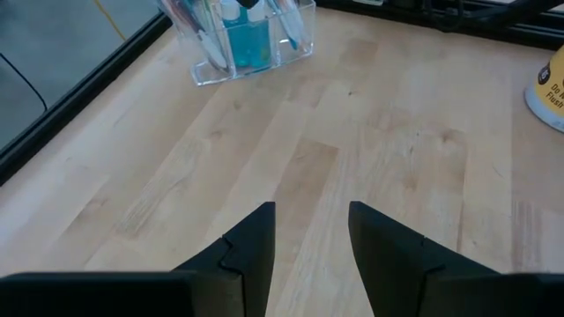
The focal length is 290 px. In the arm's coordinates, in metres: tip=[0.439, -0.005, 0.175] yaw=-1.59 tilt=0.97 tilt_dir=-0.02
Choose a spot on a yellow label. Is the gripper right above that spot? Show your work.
Yellow label: pixel (549, 86)
Where the gripper would land: (296, 297)
Gap right in the image ≈ 0.300 m
Gap up in the image ≈ 0.214 m
Image right, in the arm's axes = (cos(yaw), sin(yaw)) = (cos(-1.59), sin(-1.59)) = (-0.019, -1.000)
Image up, in the arm's axes = (-sin(yaw), cos(yaw)) = (1.000, -0.019)
Move = gap right × image right + gap up × image up = 0.300 × (-0.019, -1.000) + 0.214 × (1.000, -0.019) = (0.208, -0.304) m
Target = tip + move = (0.439, -0.005) + (0.208, -0.304) = (0.647, -0.309) m
Length of the move = √(0.208² + (-0.304)²) = 0.368 m
Lined up (within 0.02 m)? 0.368 ≥ 0.02, so no
